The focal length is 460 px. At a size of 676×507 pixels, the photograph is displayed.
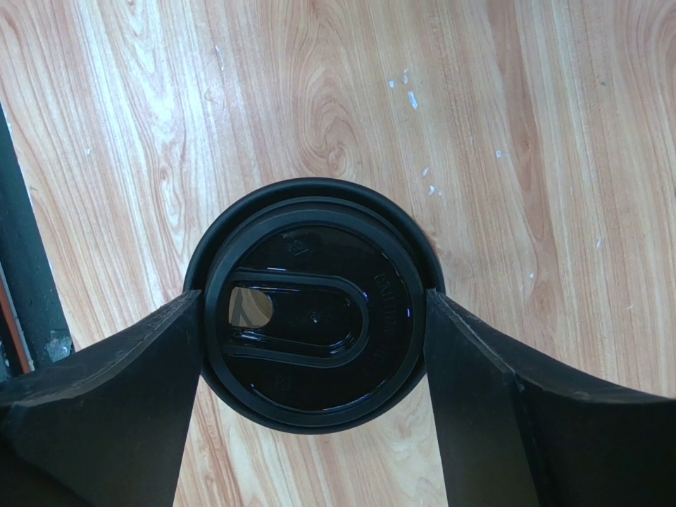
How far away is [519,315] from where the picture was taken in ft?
0.853

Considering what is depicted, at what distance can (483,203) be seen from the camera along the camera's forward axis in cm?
25.0

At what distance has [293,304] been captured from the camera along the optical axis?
0.142m

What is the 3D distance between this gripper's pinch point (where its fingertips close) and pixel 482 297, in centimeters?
14.0

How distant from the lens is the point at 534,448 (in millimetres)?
73

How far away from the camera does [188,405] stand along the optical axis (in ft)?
0.430

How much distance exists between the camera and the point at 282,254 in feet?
0.458

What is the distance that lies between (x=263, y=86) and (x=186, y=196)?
0.071 meters

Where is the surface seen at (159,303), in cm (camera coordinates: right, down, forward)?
(-9.9, 2.8, 24.6)

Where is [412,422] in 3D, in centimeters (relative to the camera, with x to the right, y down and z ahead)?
(4.3, 9.7, 26.5)

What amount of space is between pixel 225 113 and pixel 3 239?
0.492 feet

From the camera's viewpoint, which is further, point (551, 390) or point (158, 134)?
point (158, 134)

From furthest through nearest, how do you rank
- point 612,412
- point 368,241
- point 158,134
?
1. point 158,134
2. point 368,241
3. point 612,412

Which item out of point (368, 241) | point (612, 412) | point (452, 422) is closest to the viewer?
point (612, 412)

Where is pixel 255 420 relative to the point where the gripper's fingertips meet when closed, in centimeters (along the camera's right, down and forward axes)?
(-1.8, 3.9, 0.0)

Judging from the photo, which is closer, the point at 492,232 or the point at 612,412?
the point at 612,412

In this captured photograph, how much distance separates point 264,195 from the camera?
0.145m

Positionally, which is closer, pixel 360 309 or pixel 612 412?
pixel 612 412

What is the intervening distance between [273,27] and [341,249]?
0.494 ft

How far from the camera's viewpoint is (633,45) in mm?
245

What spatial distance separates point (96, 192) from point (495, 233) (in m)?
0.217

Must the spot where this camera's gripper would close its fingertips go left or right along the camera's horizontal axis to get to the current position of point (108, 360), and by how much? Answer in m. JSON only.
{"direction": "left", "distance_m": 0.036}

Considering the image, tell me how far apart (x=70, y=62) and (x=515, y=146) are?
238 mm

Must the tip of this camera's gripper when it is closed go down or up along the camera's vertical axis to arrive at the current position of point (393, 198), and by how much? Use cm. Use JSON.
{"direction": "up", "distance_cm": 4.6}

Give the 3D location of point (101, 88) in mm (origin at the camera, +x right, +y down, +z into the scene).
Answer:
(-124, -86, 229)

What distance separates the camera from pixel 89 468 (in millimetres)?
73

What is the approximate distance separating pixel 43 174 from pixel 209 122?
94 millimetres
